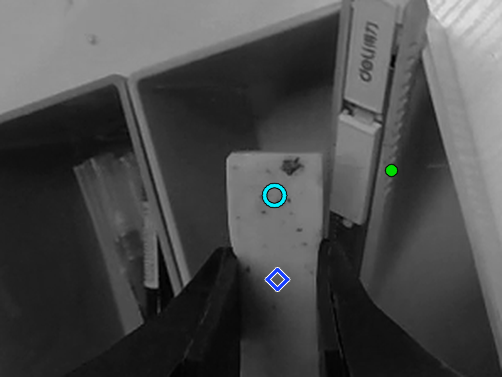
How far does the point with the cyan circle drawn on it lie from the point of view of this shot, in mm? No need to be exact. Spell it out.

one hundred thirty-seven millimetres

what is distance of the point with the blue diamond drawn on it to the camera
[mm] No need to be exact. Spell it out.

one hundred thirty-nine millimetres

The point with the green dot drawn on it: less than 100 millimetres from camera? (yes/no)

no

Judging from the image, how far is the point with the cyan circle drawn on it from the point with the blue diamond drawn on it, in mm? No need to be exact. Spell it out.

eighteen millimetres

